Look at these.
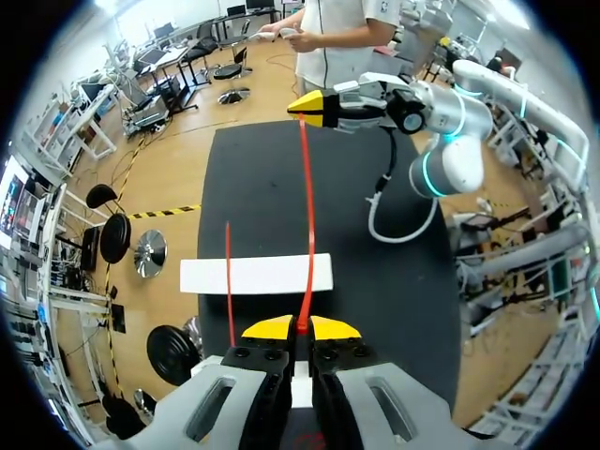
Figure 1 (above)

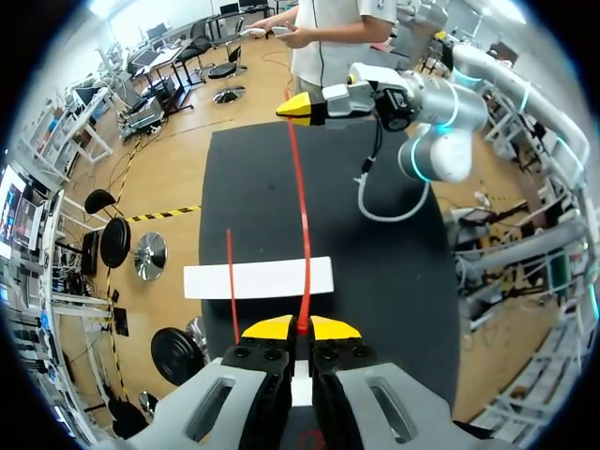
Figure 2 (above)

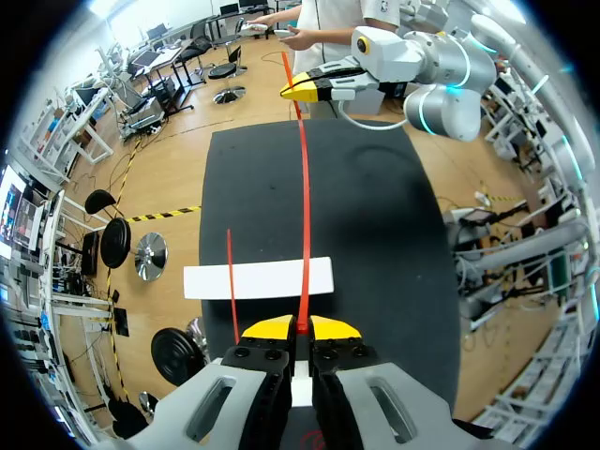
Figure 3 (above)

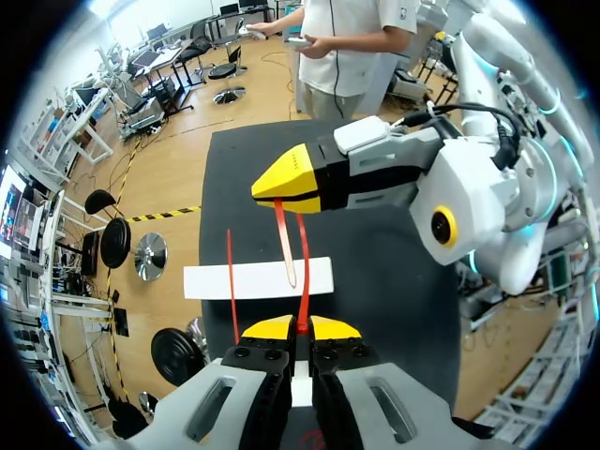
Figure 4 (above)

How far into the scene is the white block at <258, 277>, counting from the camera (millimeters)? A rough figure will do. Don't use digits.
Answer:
three hundred thirty-one millimetres
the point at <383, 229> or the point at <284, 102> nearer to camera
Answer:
the point at <383, 229>
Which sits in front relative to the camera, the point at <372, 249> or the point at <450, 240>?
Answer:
the point at <450, 240>
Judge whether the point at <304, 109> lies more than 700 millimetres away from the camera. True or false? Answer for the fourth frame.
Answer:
true
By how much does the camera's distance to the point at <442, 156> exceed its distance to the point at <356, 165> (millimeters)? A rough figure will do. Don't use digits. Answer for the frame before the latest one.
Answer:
one thousand fifty-seven millimetres
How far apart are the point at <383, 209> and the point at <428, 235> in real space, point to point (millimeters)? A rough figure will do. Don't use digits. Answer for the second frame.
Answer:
one hundred fifty-six millimetres
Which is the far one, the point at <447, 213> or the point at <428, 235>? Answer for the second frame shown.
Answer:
the point at <447, 213>
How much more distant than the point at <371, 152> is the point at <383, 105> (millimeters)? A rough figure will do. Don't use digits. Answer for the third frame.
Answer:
one thousand two hundred fifteen millimetres
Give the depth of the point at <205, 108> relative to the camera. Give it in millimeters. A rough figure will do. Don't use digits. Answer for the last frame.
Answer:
one thousand six hundred eighty-three millimetres
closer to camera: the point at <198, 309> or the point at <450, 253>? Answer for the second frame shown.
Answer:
the point at <450, 253>
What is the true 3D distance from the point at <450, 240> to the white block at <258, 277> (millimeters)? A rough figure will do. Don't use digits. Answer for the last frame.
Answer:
two hundred ninety-six millimetres
